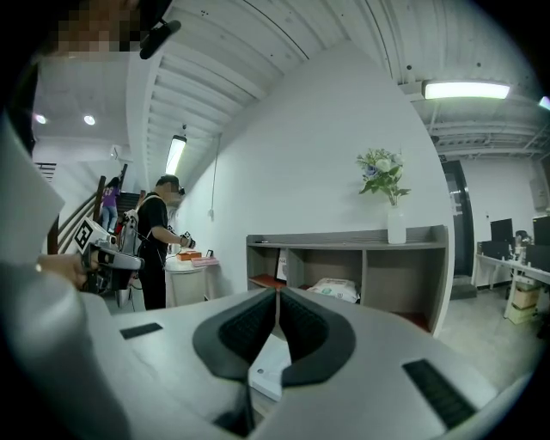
deeper of the surface at <391, 192> and the surface at <223, 216>: the surface at <223, 216>
the surface at <354, 301> depth estimate: 37.8 centimeters
camera-to-surface at <244, 272> distance: 100.3 centimeters
the surface at <279, 132> compared to the surface at <218, 188>, nearer: the surface at <279, 132>
lens-to-surface at <230, 242> distance: 118.4 centimeters
straight-line distance the surface at <223, 216> to the surface at <391, 192>: 135.7 centimeters
